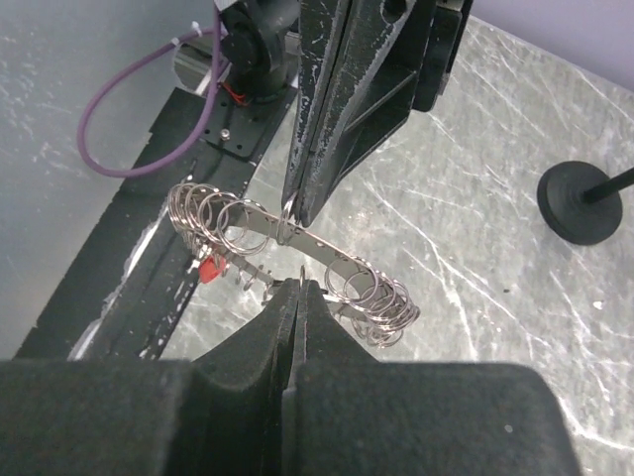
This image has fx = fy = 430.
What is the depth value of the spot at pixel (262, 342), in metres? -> About 0.089 m.
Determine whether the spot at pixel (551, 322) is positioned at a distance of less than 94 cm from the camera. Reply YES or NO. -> YES.
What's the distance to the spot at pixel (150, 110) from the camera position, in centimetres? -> Roughly 48.6 cm.
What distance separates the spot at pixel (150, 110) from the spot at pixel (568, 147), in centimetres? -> 53.2 cm or so.
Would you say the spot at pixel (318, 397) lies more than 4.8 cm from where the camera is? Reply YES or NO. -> NO.
